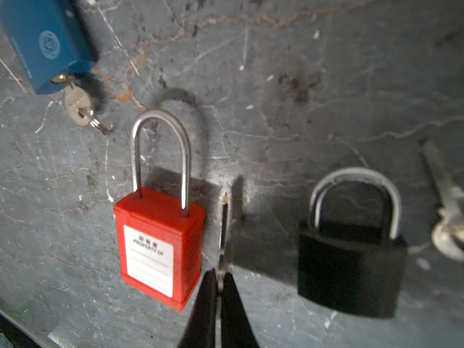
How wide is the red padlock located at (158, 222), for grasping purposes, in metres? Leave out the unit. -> 0.041
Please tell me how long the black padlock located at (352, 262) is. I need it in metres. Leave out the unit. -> 0.048
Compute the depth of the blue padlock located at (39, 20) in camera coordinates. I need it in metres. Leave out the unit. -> 0.086
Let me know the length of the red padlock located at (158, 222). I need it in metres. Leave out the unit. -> 0.086
